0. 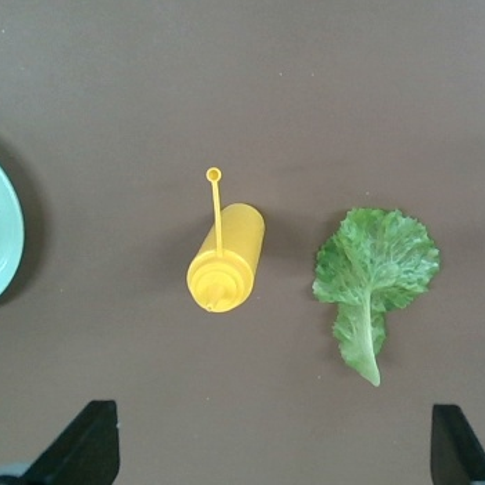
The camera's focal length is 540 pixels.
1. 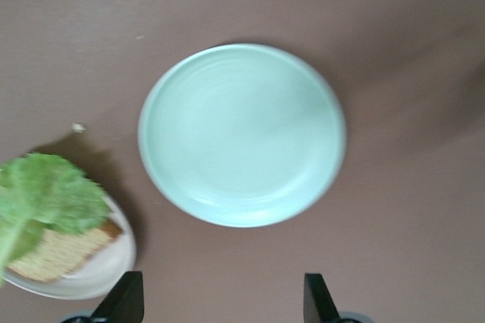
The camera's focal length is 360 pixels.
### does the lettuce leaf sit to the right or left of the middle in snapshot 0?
Right.

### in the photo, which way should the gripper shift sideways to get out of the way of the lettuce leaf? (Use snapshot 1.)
Right.

